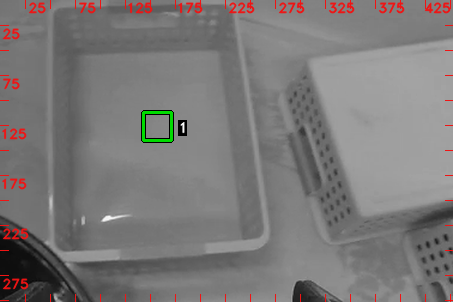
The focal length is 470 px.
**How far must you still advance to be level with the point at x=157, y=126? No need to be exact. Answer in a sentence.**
The approach-axis offset between the TCP and the point at x=157, y=126 is 380 millimetres.

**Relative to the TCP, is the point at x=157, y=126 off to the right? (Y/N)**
N

